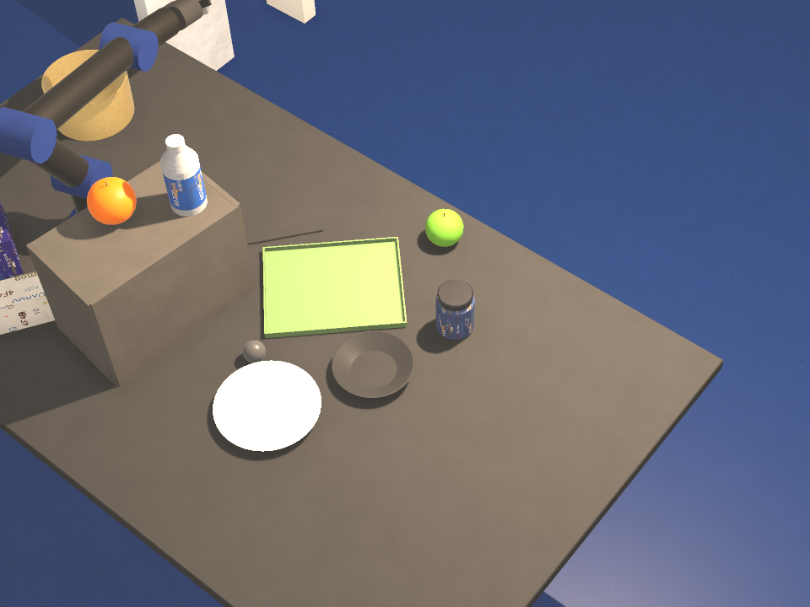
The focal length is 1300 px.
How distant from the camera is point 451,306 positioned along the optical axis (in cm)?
222.8

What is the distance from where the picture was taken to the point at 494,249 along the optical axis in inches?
95.69

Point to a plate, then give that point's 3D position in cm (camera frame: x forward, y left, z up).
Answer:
[267, 405], at (222.2, 23.5, -17.5)

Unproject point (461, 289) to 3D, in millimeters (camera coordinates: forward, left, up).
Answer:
(2249, -98, 24)

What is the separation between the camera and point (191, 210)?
2184mm

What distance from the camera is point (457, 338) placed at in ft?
7.525

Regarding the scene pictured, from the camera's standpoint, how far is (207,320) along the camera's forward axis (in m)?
2.332

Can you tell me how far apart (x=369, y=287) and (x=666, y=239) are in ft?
4.657

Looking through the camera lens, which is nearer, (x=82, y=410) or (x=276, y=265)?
(x=82, y=410)

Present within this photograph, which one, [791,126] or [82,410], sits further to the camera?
[791,126]

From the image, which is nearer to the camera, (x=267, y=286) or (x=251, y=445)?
(x=251, y=445)

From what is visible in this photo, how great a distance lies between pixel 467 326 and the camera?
227.7cm

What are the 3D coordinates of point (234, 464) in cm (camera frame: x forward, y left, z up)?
(215.6, 28.1, -26.7)

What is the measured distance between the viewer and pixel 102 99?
2.704 m

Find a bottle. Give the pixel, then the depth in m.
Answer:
(183, 177), 2.121 m

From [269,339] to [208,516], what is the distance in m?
0.361

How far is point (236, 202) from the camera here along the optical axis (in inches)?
86.96

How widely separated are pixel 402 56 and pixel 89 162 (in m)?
1.863

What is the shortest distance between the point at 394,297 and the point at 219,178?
46.2 cm
